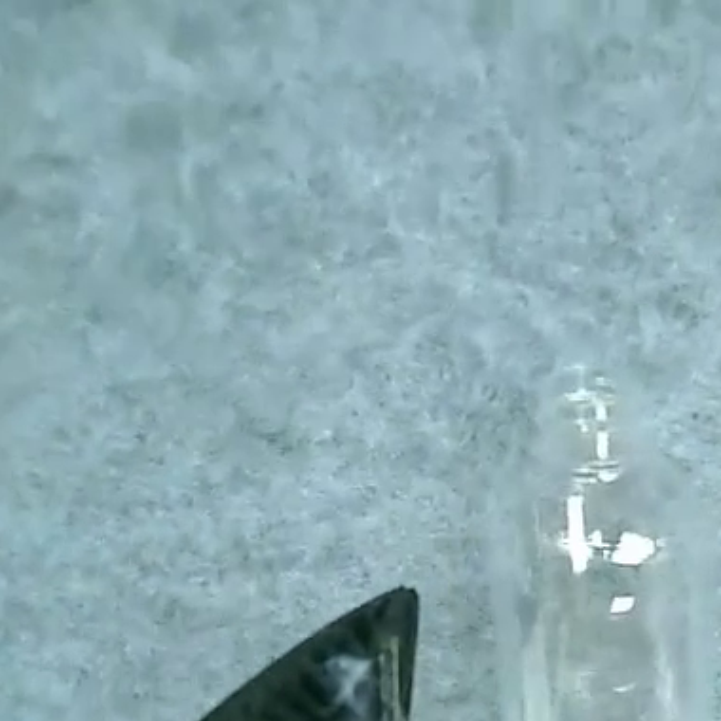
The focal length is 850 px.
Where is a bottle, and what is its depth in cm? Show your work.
Position in the image: (604, 564)
Edges: (498, 639), (708, 639)
Span in the image = 708 − 498 = 210 px
Actual span ≈ 4.7 cm
Depth = focal length × actual span / span in the image = 850 × 4.7 / 210 = 19.0 cm
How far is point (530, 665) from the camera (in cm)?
19.8
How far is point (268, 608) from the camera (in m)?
0.196
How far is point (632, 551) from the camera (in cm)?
18.2
